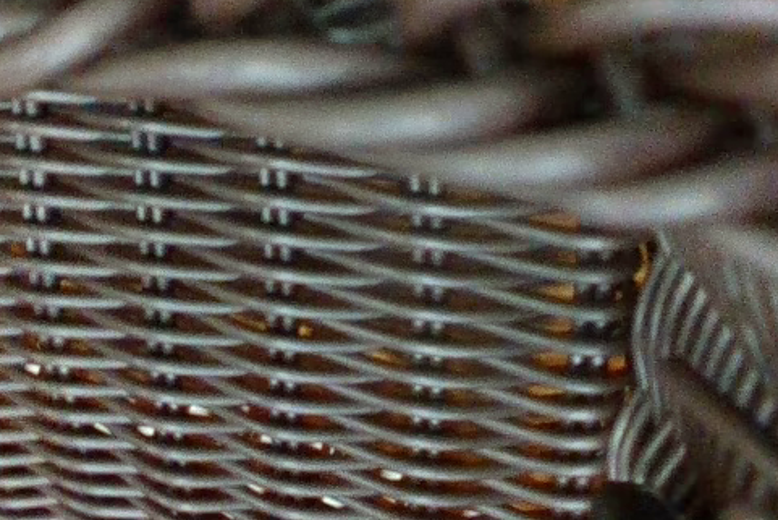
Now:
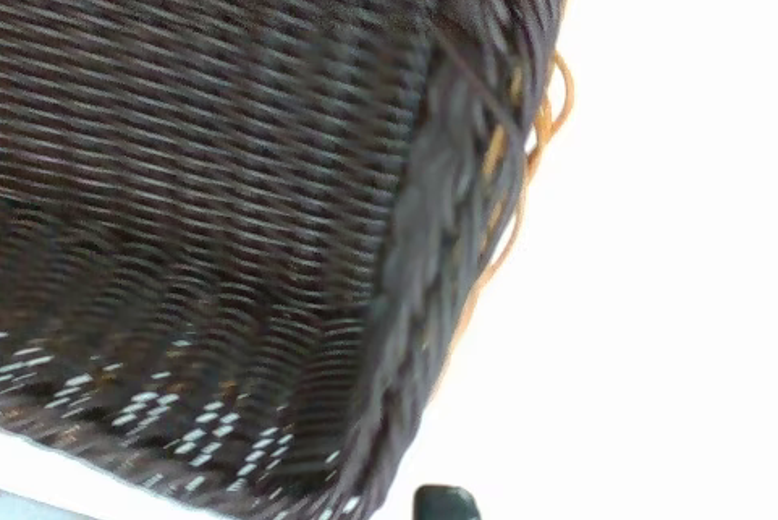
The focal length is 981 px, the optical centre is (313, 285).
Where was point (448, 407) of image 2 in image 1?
out of view
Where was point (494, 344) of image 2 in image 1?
out of view
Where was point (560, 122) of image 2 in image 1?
out of view
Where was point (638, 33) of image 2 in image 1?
out of view
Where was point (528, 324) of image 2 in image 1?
out of view
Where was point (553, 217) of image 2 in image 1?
out of view
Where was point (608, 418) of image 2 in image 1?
out of view
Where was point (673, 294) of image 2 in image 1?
out of view
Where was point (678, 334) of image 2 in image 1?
out of view
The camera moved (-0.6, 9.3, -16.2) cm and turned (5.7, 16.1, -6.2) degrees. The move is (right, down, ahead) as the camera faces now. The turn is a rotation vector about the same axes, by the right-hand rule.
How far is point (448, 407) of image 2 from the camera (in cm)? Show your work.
Same point in image 1: out of view, so can't triangulate
Depth ≈ 44.4 cm
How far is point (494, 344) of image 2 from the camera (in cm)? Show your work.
Same point in image 1: out of view, so can't triangulate
Depth ≈ 42.9 cm
